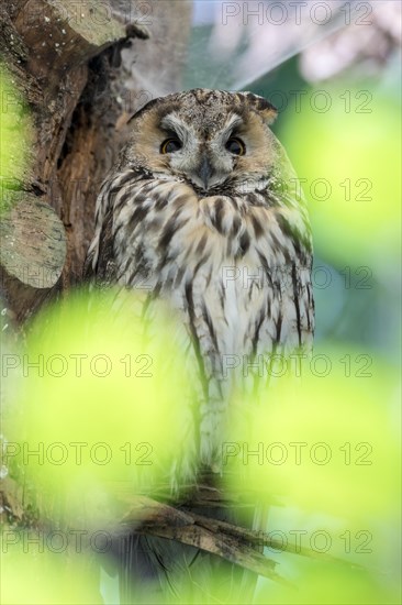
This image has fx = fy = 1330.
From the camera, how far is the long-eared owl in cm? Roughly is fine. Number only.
84
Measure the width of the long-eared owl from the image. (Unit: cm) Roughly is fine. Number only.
14
